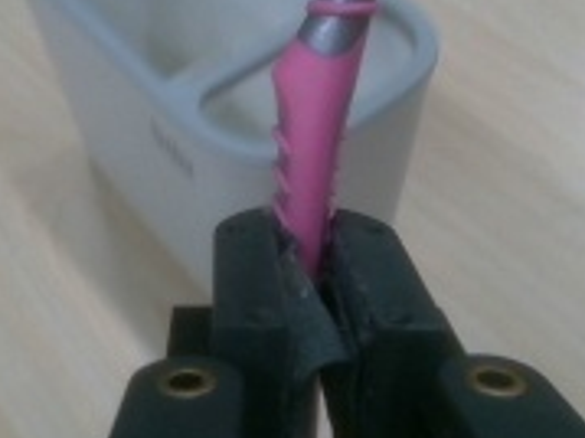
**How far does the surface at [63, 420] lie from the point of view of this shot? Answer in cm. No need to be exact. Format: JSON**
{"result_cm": 25}

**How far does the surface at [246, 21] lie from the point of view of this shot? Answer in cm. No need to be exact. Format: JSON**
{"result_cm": 28}

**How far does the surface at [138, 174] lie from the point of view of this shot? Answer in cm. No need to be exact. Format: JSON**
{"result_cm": 25}

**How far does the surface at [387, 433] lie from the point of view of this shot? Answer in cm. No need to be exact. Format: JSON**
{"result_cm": 8}

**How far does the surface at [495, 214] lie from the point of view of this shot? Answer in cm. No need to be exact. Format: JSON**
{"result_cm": 30}

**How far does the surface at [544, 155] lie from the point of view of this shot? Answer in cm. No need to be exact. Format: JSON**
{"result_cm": 32}

